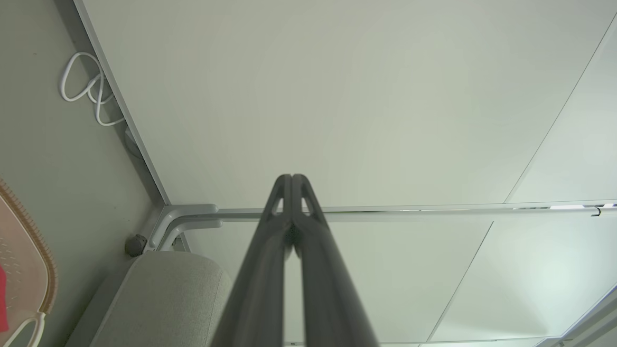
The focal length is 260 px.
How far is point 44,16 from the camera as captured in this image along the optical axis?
485 millimetres

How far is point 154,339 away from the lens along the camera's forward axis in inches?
19.93

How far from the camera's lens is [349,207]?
900 mm

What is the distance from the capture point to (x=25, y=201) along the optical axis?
1.485 feet

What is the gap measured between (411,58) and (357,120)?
19.1 cm

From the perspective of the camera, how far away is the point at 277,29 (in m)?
0.547

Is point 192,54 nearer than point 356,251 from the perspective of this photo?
Yes

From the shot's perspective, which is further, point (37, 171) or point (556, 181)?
point (556, 181)

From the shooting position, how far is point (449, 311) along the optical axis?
137.6 centimetres

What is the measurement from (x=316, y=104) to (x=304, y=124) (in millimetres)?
65

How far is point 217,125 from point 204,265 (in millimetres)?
372

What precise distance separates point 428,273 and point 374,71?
0.950 metres

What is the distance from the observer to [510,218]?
3.103 ft

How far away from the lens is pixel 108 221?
0.667 m

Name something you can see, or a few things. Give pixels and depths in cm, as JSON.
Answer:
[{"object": "basket", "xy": [25, 246], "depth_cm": 33.4}]

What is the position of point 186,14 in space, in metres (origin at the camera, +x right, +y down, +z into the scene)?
(-0.258, -0.338, 0.517)

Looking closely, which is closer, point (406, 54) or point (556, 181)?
point (406, 54)

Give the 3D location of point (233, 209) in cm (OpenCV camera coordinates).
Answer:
(-25.8, 12.5, 88.5)
